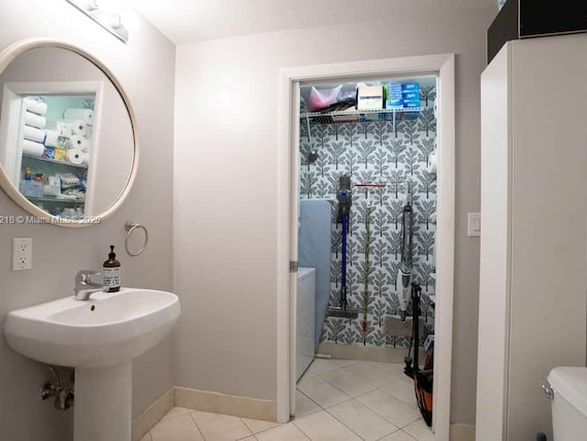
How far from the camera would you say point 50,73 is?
1324mm

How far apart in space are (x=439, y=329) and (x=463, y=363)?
8.3 inches

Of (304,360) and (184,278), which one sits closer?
(184,278)

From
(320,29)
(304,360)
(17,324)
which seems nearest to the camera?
(17,324)

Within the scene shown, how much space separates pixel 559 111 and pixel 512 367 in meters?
0.95

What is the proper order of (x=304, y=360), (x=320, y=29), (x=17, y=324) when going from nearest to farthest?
(x=17, y=324) → (x=320, y=29) → (x=304, y=360)

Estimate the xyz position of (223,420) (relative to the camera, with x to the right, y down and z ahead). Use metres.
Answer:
(-0.43, 1.22, 1.98)

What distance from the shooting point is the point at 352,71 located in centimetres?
187

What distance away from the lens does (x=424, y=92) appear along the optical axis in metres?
2.82

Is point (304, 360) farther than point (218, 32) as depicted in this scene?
Yes

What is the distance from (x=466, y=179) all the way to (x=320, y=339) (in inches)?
79.2

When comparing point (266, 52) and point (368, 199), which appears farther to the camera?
point (368, 199)

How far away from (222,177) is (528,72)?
160 cm

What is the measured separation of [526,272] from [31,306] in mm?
1864

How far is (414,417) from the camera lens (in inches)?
81.0

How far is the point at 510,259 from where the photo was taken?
1200mm

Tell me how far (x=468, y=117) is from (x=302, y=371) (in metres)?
2.18

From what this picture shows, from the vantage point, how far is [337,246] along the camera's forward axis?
308 centimetres

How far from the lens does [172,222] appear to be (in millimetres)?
2133

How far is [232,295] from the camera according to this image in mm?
2042

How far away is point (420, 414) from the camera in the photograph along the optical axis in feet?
6.86

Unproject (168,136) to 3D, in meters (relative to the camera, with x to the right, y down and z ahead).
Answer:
(-0.80, -0.53, 2.08)

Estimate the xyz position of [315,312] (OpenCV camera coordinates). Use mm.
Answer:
(199, 842, 2981)
